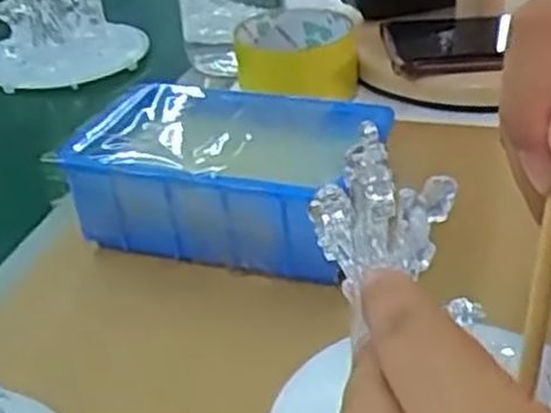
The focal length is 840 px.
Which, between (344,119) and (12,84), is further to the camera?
(12,84)

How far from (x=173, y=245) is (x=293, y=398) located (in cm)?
12.3

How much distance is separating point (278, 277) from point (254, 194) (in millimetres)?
48

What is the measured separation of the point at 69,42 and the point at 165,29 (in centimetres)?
23.9

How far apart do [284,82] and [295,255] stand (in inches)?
7.93

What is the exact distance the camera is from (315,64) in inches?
21.49

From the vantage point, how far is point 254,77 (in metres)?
0.552

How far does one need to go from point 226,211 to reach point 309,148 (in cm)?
7.1

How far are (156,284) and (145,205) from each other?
0.037 meters

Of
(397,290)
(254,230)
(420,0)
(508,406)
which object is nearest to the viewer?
(508,406)

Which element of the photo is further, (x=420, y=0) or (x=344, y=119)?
(x=420, y=0)

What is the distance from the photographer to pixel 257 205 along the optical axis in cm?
37.3

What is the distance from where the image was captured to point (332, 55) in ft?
1.800

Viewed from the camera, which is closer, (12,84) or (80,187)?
(80,187)

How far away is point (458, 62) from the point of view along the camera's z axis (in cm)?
53.8

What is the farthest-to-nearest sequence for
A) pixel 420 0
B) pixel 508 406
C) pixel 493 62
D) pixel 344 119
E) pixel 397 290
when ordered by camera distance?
1. pixel 420 0
2. pixel 493 62
3. pixel 344 119
4. pixel 397 290
5. pixel 508 406

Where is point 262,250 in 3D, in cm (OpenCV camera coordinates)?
(-0.6, 2.0, 38.9)

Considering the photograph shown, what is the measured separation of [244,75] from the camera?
55.1 centimetres

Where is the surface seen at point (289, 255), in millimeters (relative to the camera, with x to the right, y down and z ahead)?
(7, 22, 382)

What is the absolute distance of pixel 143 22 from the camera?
87.4 centimetres

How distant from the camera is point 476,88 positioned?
1.770 feet

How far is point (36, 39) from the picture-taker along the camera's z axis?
64.9cm

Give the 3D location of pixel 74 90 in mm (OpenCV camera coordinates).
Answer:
(-150, -86, 642)
